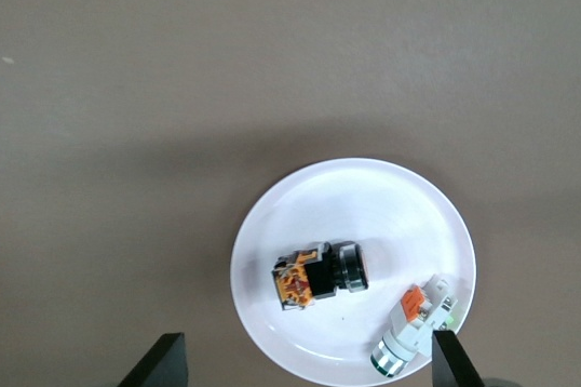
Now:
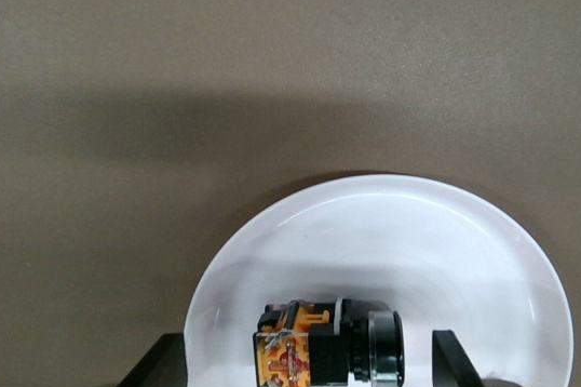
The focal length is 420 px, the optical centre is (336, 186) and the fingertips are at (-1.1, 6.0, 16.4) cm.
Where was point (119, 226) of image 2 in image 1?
[175, 223]
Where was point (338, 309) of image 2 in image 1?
[320, 247]
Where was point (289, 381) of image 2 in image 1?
[299, 296]
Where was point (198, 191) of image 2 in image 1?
[220, 193]
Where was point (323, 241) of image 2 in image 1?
[305, 209]
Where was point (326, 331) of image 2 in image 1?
[314, 260]
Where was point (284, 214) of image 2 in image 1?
[277, 197]
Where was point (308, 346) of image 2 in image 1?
[305, 271]
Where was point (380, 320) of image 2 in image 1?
[347, 251]
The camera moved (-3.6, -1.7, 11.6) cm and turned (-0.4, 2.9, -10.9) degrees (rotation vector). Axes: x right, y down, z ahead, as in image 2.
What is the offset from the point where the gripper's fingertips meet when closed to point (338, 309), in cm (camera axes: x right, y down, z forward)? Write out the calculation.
Match in image 1: (320, 247)
Lens distortion: small
With the camera's turn undone = (320, 247) rotated by (0.4, -2.9, 10.9) degrees = (288, 238)
Shift in y = 238 − 309 = -71 px
Pixels from centre = 238 − 186 = 52 px
Depth = (focal length × move down − pixels from centre × move ahead) ÷ shift = (420 × (-1.7) − 52 × 11.6) ÷ (-71) = (-714 − 603.2) ÷ (-71) = -1317.2 ÷ (-71) = 18.6 cm
Right of the camera = (x − centre x) × depth ÷ focal length = (338 − 336) × 18.6 ÷ 420 = 0.1 cm
Down from the camera = (y − centre y) × depth ÷ focal length = (309 − 186) × 18.6 ÷ 420 = 5.4 cm
Offset = (right, down, depth) − fingertips = (0.1, 5.4, 18.6) − (-1.1, 6.0, 16.4) = (1.2, -0.6, 2.2) cm
Is that point where the fingertips would close? no
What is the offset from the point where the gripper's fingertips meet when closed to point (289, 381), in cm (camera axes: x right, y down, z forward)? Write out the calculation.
Match in image 1: (299, 296)
Lens distortion: small
With the camera's turn undone = (299, 296) rotated by (0.4, -2.9, 10.9) degrees = (258, 283)
Shift in y = 283 − 381 = -98 px
Pixels from centre = 283 − 186 = 97 px
Depth = (focal length × move down − pixels from centre × move ahead) ÷ shift = (420 × (-1.7) − 97 × 11.6) ÷ (-98) = (-714 − 1125.2) ÷ (-98) = -1839.2 ÷ (-98) = 18.8 cm
Right of the camera = (x − centre x) × depth ÷ focal length = (289 − 336) × 18.8 ÷ 420 = -2.1 cm
Down from the camera = (y − centre y) × depth ÷ focal length = (381 − 186) × 18.8 ÷ 420 = 8.7 cm
Offset = (right, down, depth) − fingertips = (-2.1, 8.7, 18.8) − (-1.1, 6.0, 16.4) = (-1.0, 2.7, 2.4) cm
Is that point where the fingertips would close? no
